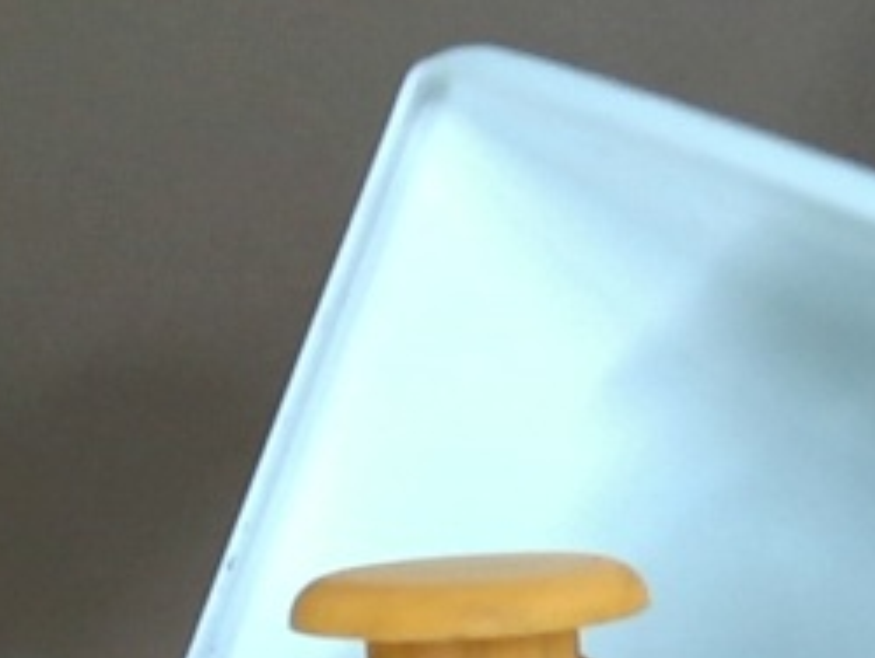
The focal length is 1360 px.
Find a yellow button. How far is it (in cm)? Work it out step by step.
Location: (453, 628)
Edge pixels: (317, 635), (621, 618)
Size in pixels = √((621 - 317)² + (635 - 618)²) = 304 px
Actual size ≈ 3.3 cm
Depth = focal length · actual size / size in pixels = 1360 · 3.3 / 304 = 14.8 cm
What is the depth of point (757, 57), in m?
0.404
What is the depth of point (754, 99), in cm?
40.6
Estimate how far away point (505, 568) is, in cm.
15.5
